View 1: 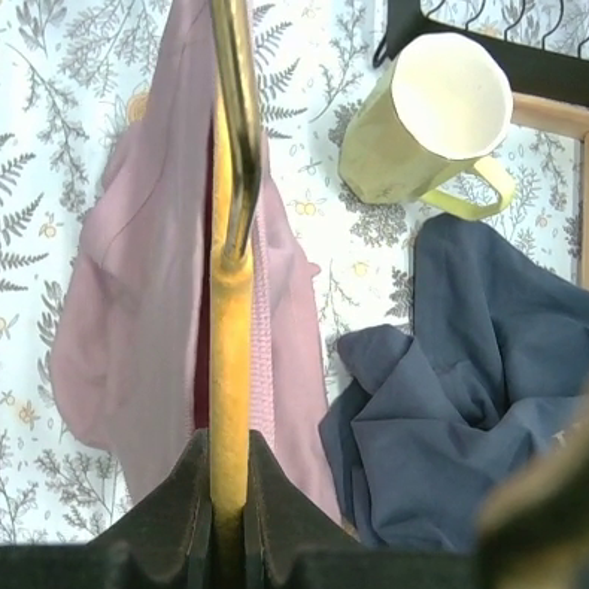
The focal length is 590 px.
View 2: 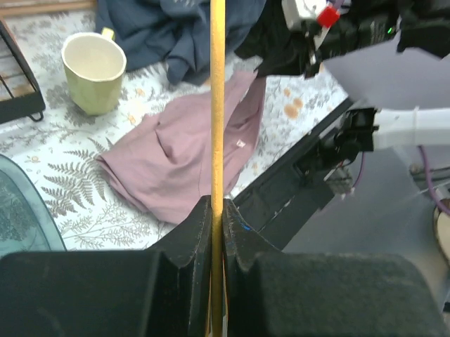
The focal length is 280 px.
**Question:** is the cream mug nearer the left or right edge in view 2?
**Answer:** left

